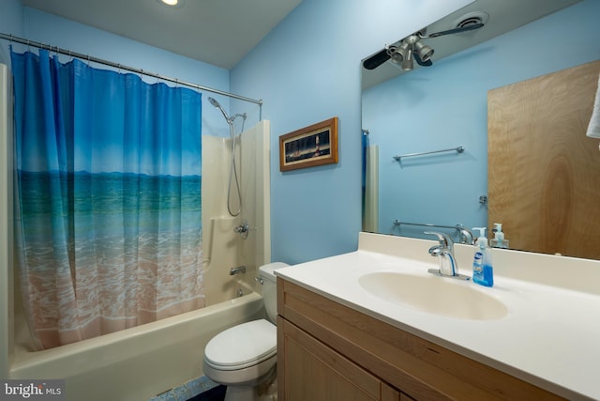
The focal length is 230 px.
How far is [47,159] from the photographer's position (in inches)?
51.0

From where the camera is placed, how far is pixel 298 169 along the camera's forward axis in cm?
161

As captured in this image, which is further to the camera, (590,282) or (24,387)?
(24,387)

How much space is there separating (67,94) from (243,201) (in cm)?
133

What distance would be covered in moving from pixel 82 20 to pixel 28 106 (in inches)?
37.1

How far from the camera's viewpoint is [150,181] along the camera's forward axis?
160 cm

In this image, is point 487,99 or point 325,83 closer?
point 487,99

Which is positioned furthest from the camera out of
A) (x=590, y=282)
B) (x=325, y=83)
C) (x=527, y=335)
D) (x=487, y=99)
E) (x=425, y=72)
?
(x=325, y=83)

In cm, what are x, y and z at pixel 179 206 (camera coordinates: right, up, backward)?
(-86, -4, -167)

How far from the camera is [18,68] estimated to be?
4.14 ft

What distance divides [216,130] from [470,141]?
6.97 ft

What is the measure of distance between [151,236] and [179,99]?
3.32ft

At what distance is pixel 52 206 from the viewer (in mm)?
1298

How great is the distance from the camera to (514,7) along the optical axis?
0.84 metres

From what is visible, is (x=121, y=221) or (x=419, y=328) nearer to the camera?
(x=419, y=328)

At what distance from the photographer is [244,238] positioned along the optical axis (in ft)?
7.14

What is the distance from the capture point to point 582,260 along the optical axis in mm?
709

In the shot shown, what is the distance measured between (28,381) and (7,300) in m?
0.45

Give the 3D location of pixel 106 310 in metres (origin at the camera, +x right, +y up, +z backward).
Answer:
(-1.21, -0.68, -1.45)

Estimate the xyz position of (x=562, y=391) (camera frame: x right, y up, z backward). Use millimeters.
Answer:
(410, -297, -364)

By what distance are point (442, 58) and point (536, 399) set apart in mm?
1152

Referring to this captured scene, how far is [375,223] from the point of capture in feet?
3.98

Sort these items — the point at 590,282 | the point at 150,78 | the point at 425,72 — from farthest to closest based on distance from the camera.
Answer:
the point at 150,78
the point at 425,72
the point at 590,282
